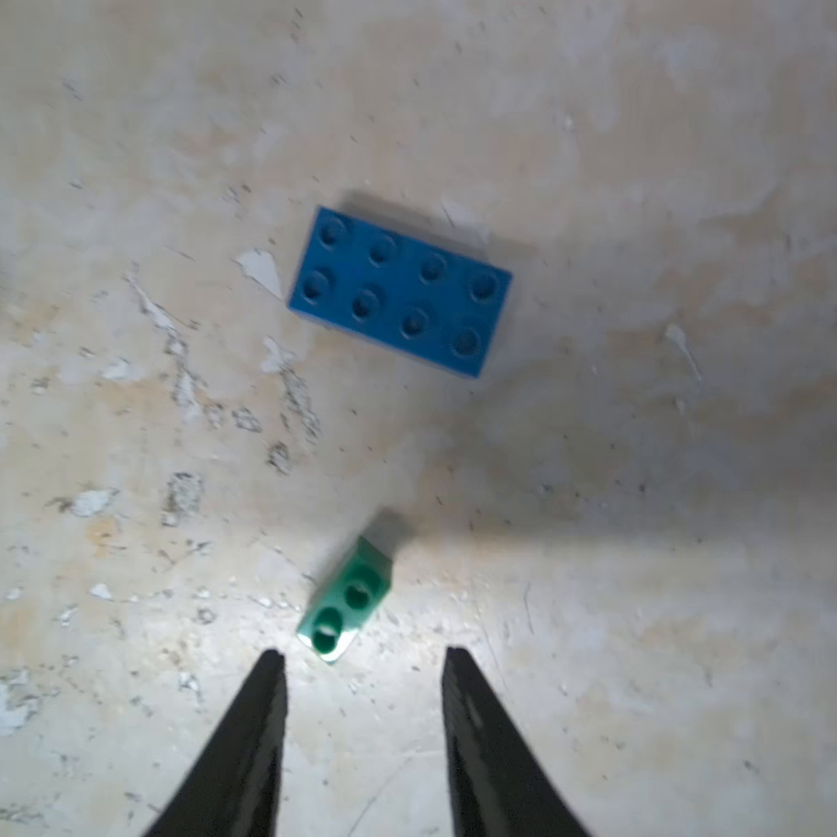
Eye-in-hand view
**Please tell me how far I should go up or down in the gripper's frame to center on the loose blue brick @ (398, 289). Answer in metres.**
0.054 up

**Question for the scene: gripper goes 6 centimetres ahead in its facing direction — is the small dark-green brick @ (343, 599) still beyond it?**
Nope

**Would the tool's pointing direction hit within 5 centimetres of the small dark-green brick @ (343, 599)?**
Yep

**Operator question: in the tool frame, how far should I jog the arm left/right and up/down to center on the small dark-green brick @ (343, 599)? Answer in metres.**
0.003 left, then 0.024 down

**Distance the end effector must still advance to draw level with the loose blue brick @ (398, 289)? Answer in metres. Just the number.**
0.078

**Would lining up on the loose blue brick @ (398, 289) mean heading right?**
Yep

